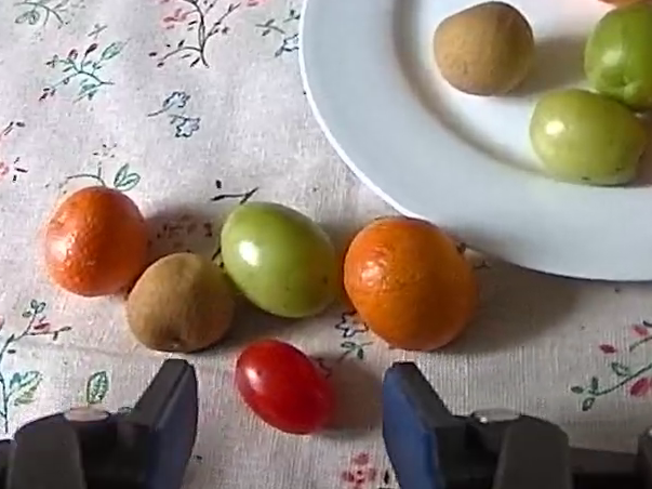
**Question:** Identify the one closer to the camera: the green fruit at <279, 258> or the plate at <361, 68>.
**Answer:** In the depth comparison of the green fruit at <279, 258> and the plate at <361, 68>, the closer one is the green fruit.

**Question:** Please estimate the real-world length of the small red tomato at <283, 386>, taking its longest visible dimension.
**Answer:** The longest visible dimension of the small red tomato at <283, 386> is 29 millimetres.

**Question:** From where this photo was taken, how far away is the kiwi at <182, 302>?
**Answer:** Looking through the camera, the kiwi at <182, 302> is about 207 millimetres away.

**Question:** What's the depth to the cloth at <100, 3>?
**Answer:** The cloth at <100, 3> has a depth from the camera of 336 millimetres.

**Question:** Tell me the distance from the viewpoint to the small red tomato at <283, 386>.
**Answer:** Relative to the camera, the small red tomato at <283, 386> sits at a depth of 183 millimetres.

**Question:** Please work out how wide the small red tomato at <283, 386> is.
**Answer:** A gripper closing on the small red tomato at <283, 386> needs an opening of about 19 millimetres.

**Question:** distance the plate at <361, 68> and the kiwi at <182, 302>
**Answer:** The estimated distance from the kiwi at <182, 302> to the plate at <361, 68> is 91 millimetres.

